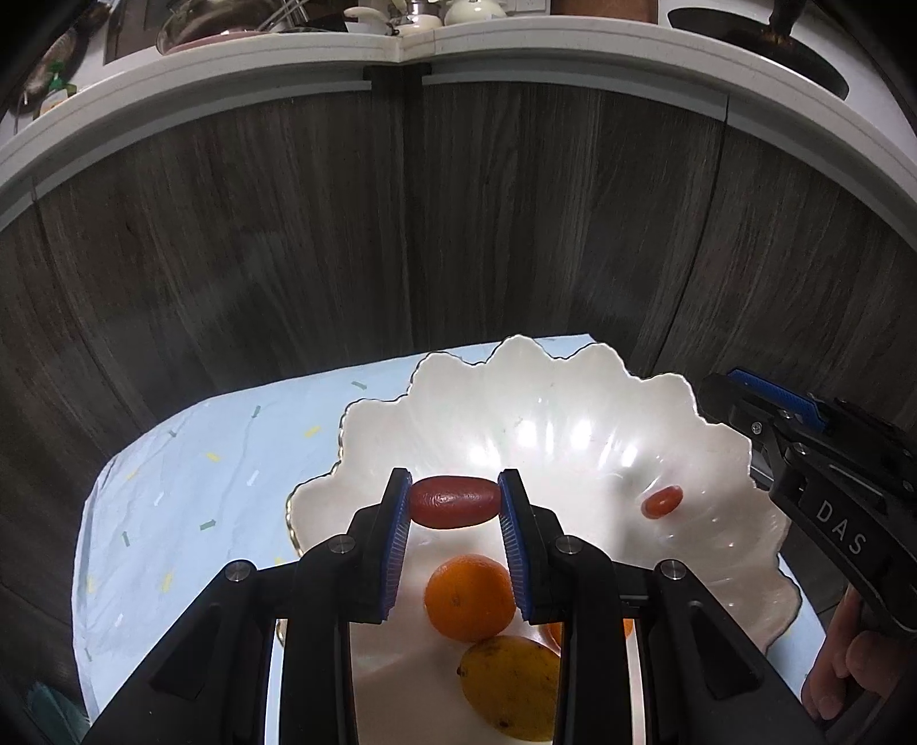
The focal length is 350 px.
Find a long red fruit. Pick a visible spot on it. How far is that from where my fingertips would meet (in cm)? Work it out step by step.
Where the fingertips would meet: at (453, 480), depth: about 13.1 cm
Long red fruit: at (452, 509), depth: about 10.7 cm
Ahead = object depth - fingertip depth = 10.7 - 13.1 = -2.4 cm
Right of the fingertips: about 0.0 cm
Down from the fingertips: about 0.4 cm
Distance = sqrt(ahead^2 + right^2 + down^2) = sqrt((-2.4)^2 + 0.0^2 + 0.4^2) = 2.4 cm
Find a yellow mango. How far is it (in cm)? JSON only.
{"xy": [512, 688], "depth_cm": 11.2}
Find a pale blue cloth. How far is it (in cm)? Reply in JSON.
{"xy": [200, 469], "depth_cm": 23.2}
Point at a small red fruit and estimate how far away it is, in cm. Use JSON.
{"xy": [661, 502], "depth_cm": 20.2}
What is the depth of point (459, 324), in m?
0.532
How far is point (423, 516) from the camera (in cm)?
10.7
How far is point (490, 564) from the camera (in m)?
0.157
